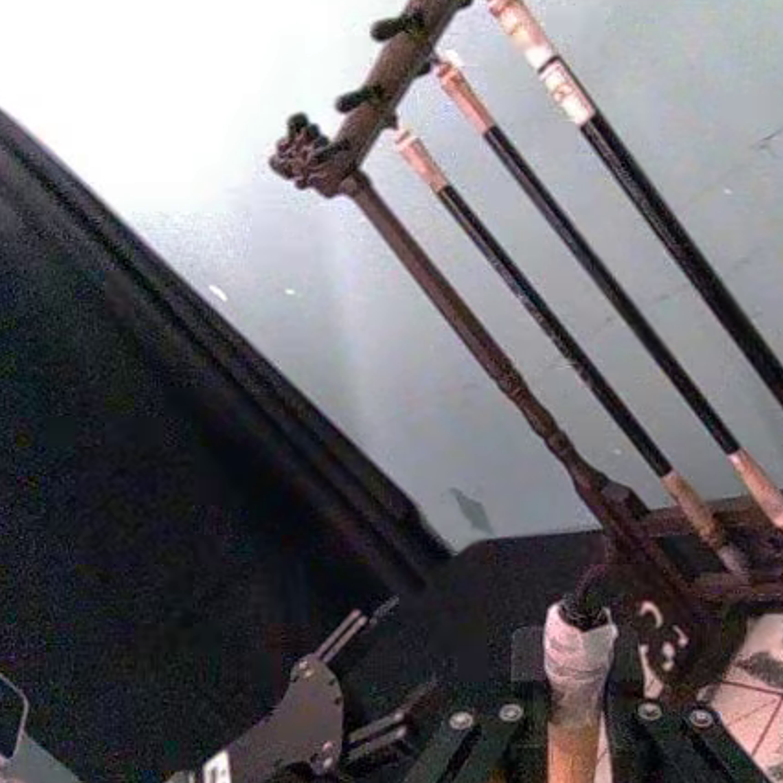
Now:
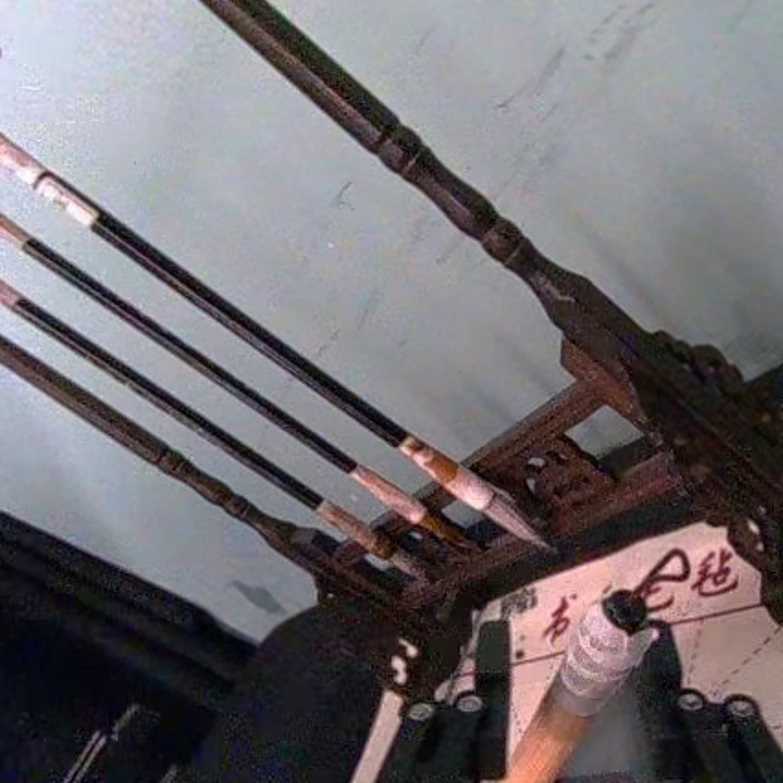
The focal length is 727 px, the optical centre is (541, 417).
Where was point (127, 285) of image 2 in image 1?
[480, 186]
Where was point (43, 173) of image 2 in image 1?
[554, 56]
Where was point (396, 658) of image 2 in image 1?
[667, 644]
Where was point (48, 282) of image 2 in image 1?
[402, 166]
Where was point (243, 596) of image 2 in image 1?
[457, 505]
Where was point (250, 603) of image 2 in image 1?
[461, 513]
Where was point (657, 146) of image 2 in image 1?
out of view
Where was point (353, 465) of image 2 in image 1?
[736, 448]
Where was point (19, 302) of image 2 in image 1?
[446, 188]
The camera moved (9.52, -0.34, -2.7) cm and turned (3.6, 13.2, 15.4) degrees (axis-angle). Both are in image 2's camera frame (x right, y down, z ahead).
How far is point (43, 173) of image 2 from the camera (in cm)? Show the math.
In image 1: (554, 56)
Lens distortion: small
Corrected for the turn = (554, 56) rotated by (-3.6, -13.2, -15.4) degrees = (296, 131)
Disparity in x = 296 - 43 = 253 px
Pixels from centre = 296 - 541 = -245 px
Depth = (focal length * move right - pixels from centre * move ahead) / disparity = (727 * 9.52 - (-245) * (-2.7)) / 253 = (6921.04 - 661.5) / 253 = 6259.54 / 253 = 24.7 cm
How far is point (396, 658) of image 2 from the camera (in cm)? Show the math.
In image 1: (667, 644)
Lens distortion: small
Corrected for the turn = (667, 644) rotated by (-3.6, -13.2, -15.4) degrees = (563, 669)
Disparity in x = 563 - 396 = 167 px
Pixels from centre = 563 - 541 = 22 px
Depth = (focal length * move right - pixels from centre * move ahead) / disparity = (727 * 9.52 - 22 * (-2.7)) / 167 = (6921.04 - (-59.4)) / 167 = 6980.44 / 167 = 41.8 cm
